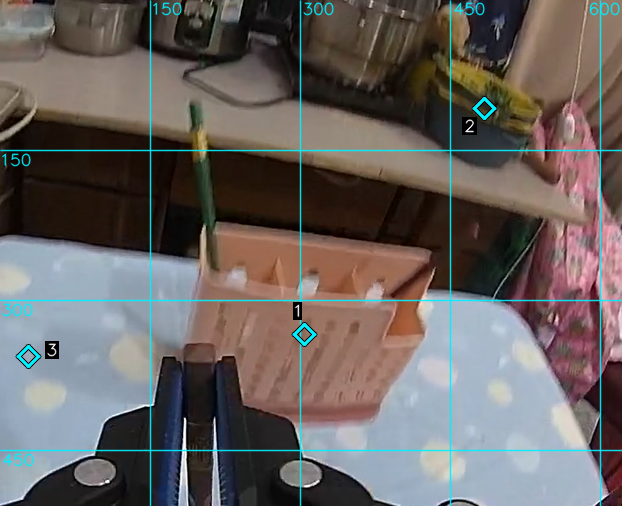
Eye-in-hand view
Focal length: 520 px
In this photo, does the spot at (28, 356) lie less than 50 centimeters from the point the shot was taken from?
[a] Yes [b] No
[a]
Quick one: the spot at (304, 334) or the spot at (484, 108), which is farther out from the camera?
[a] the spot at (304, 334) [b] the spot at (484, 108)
[b]
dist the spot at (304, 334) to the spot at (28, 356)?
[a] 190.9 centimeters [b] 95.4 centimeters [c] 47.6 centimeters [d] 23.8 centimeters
[d]
